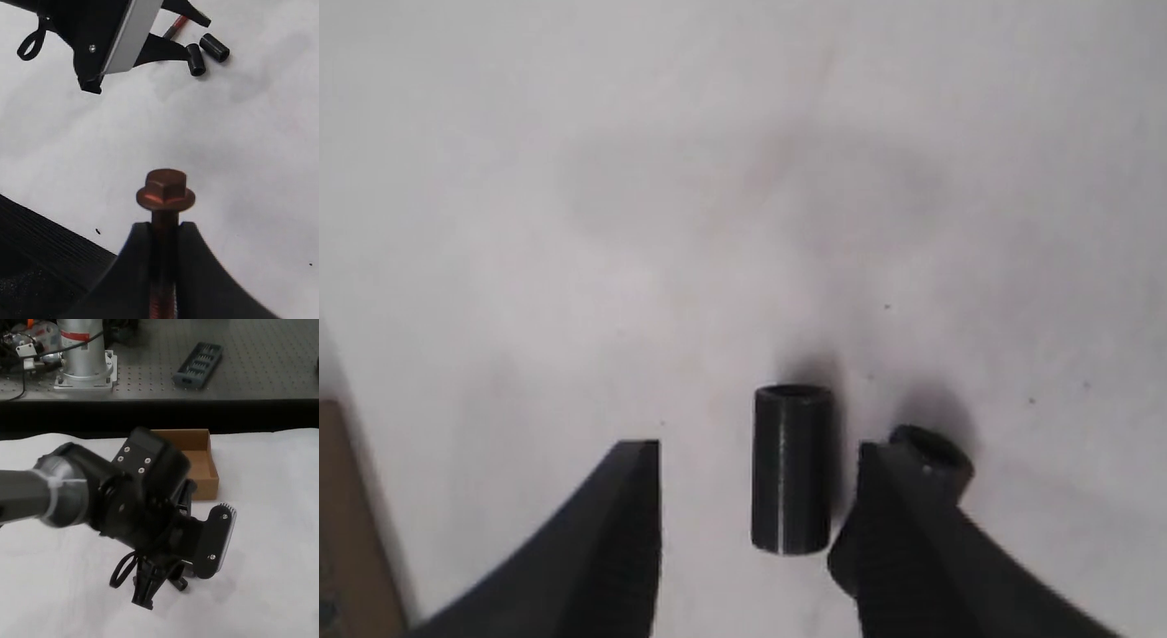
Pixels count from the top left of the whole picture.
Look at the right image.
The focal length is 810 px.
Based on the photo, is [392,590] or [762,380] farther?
[392,590]

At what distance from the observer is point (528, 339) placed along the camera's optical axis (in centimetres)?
22.1

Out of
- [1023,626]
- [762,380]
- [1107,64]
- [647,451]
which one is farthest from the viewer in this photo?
[762,380]

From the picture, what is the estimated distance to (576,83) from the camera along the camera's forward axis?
0.204m

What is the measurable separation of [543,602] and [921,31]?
0.432ft

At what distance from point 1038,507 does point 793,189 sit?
83 millimetres

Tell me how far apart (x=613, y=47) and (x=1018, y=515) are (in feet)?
0.464

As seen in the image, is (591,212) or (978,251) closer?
(978,251)

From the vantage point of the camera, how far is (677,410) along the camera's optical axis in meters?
0.200

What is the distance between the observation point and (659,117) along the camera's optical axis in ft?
0.636

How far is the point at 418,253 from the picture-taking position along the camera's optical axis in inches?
9.35

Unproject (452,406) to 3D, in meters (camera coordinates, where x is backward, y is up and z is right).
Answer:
(-0.237, -0.025, -0.084)

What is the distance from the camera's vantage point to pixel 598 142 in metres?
0.203

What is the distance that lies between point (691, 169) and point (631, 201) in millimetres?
19

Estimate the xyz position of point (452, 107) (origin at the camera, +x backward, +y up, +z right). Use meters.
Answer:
(-0.225, 0.059, -0.081)

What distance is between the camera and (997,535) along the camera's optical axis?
166 millimetres

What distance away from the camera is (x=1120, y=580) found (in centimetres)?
15.6
